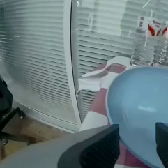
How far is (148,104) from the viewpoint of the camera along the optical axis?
0.167 m

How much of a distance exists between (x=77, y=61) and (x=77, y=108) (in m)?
0.306

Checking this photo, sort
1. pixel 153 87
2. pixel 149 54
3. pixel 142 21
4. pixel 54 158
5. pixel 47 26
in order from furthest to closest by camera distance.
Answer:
pixel 47 26 > pixel 149 54 > pixel 142 21 > pixel 153 87 > pixel 54 158

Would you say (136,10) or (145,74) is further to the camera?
(136,10)

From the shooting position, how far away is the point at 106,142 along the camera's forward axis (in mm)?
77

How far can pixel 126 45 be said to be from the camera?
372mm

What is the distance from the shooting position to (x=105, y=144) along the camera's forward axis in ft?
0.250

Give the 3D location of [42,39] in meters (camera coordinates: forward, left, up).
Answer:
(0.540, 0.216, 0.210)

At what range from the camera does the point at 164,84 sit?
0.615ft

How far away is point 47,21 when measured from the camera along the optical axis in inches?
18.56

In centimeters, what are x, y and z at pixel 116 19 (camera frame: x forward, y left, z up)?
(33.9, -9.8, 24.0)

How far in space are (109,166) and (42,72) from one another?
0.669 meters

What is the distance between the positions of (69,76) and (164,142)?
1.707 feet

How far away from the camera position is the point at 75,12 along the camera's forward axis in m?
0.389

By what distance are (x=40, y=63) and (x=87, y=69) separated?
0.304 meters

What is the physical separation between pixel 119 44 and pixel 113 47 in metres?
0.030

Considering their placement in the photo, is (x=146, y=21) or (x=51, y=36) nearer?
(x=146, y=21)

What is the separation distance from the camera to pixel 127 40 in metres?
0.359

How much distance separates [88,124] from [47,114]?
0.908 m

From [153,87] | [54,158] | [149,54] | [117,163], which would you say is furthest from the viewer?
[149,54]

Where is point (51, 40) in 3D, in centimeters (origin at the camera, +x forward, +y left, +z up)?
(51.7, 16.2, 19.6)

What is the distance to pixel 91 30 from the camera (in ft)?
1.330
